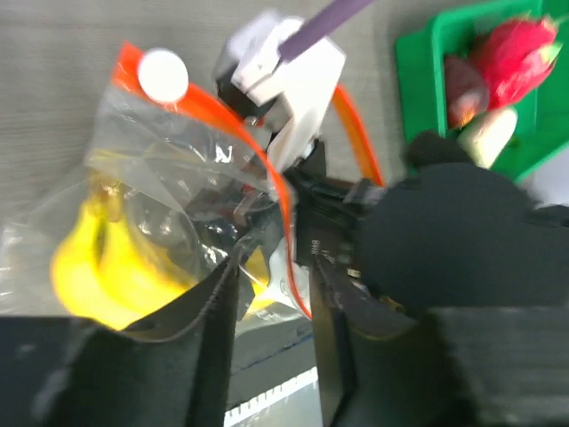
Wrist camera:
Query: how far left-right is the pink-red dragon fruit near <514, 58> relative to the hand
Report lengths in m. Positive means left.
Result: -0.270
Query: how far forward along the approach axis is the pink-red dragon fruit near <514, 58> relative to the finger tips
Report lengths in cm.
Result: 31.0
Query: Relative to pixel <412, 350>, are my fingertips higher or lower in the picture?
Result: higher
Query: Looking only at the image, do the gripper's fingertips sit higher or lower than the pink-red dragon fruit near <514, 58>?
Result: lower
